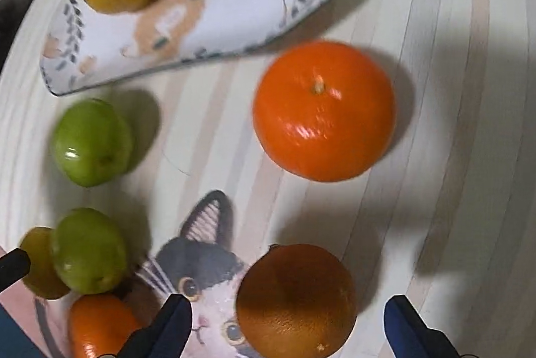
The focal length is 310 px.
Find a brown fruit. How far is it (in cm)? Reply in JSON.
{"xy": [295, 298], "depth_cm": 11.6}
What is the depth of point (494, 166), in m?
0.14
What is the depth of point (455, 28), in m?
0.14
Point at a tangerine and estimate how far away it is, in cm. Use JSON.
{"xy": [323, 105], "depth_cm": 11.1}
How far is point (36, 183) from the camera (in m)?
0.23
